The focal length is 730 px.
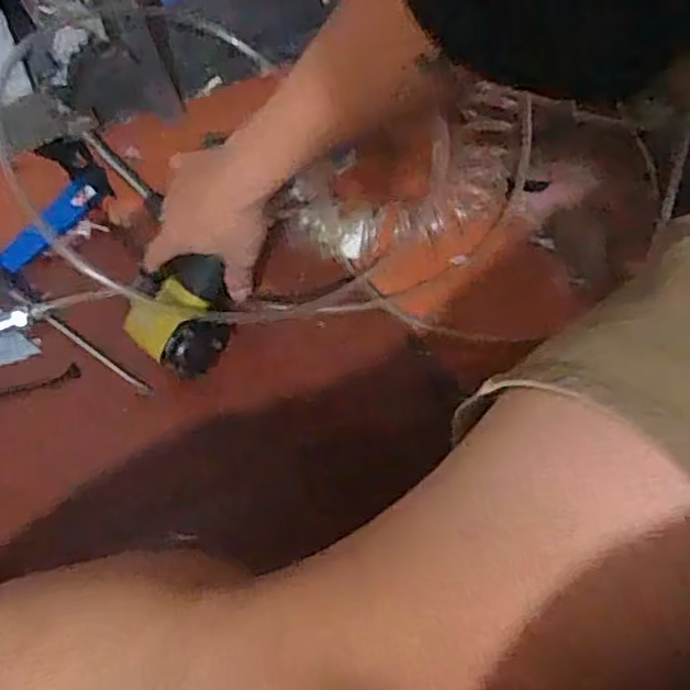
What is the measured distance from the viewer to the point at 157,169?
0.769 metres

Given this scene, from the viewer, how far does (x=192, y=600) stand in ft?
0.977

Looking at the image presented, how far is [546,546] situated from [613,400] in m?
0.068

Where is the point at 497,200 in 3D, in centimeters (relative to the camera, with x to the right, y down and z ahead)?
(14.4, -14.1, 74.4)

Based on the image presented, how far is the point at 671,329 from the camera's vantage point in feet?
1.105

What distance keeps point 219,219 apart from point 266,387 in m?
0.180

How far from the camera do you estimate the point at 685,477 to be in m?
0.293

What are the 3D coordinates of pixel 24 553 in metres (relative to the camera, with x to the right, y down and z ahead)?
(-0.262, 0.170, 0.565)

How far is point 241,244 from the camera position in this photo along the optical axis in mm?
554

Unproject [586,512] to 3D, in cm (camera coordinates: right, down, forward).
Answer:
(9.0, 6.4, 29.0)

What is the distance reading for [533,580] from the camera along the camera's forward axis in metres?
0.271

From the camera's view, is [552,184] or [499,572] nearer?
[499,572]

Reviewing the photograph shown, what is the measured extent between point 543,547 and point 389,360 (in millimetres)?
412

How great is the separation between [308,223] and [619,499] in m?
0.461

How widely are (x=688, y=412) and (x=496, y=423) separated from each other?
7.9 centimetres

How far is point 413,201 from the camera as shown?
719 mm

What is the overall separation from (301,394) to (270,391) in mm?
28

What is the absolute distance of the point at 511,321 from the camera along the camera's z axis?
28.16 inches

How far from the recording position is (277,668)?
0.263 meters
